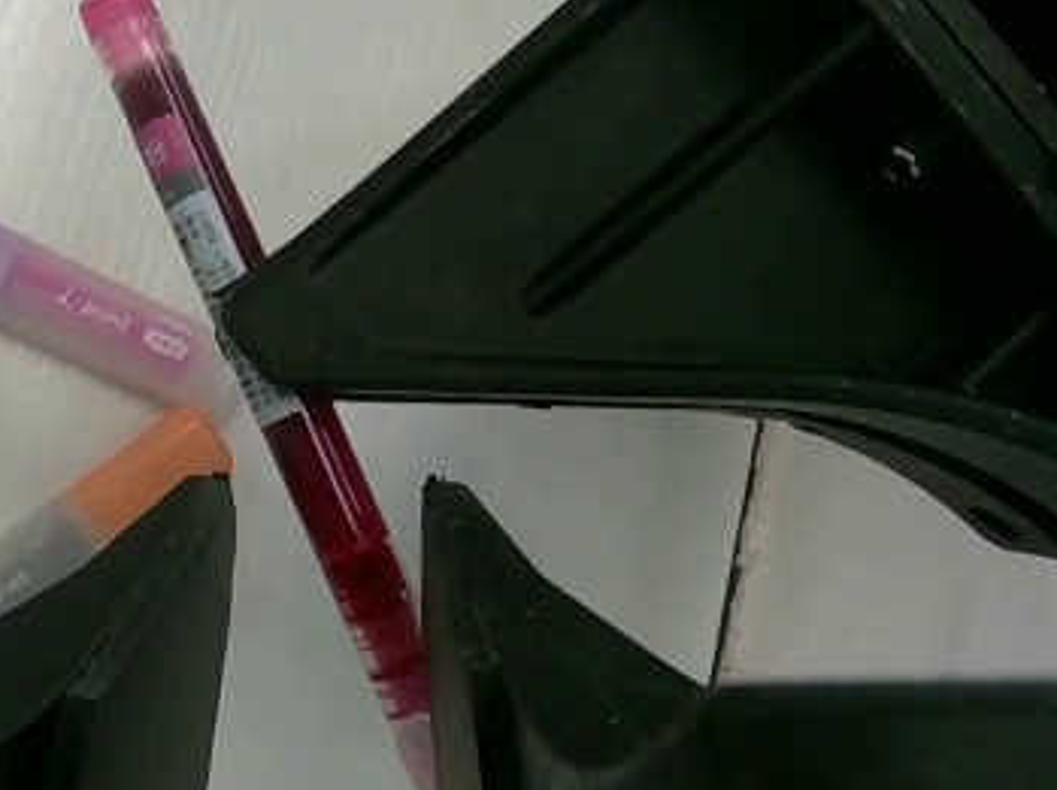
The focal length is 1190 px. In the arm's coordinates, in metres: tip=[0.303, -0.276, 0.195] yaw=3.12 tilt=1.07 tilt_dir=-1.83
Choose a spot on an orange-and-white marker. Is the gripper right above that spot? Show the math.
Orange-and-white marker: at (40, 543)
Spot straight below the gripper: (315, 509)
Gap right in the image ≈ -0.008 m
Gap up in the image ≈ -0.005 m
Image right, in the arm's axes = (cos(yaw), sin(yaw)) = (cos(3.12), sin(3.12)) = (-1.000, 0.022)
Image up, in the arm's axes = (-sin(yaw), cos(yaw)) = (-0.022, -1.000)
Move = gap right × image right + gap up × image up = -0.008 × (-1.000, 0.022) + (-0.005) × (-0.022, -1.000) = (0.008, 0.005) m
Target = tip + move = (0.303, -0.276) + (0.008, 0.005) = (0.311, -0.271) m
Length of the move = √(0.008² + 0.005²) = 0.009 m
Lined up (within 0.02 m)? 0.009 < 0.02, so yes
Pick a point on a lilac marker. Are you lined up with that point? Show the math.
Lilac marker: at (10, 270)
Spot straight below the gripper: (315, 509)
Gap right in the image ≈ -0.018 m
Gap up in the image ≈ 0.065 m
Image right, in the arm's axes = (cos(yaw), sin(yaw)) = (cos(3.12), sin(3.12)) = (-1.000, 0.022)
Image up, in the arm's axes = (-sin(yaw), cos(yaw)) = (-0.022, -1.000)
Move = gap right × image right + gap up × image up = -0.018 × (-1.000, 0.022) + 0.065 × (-0.022, -1.000) = (0.017, -0.065) m
Target = tip + move = (0.303, -0.276) + (0.017, -0.065) = (0.320, -0.341) m
Length of the move = √(0.017² + (-0.065)²) = 0.067 m
Lined up (within 0.02 m)? 0.067 ≥ 0.02, so no
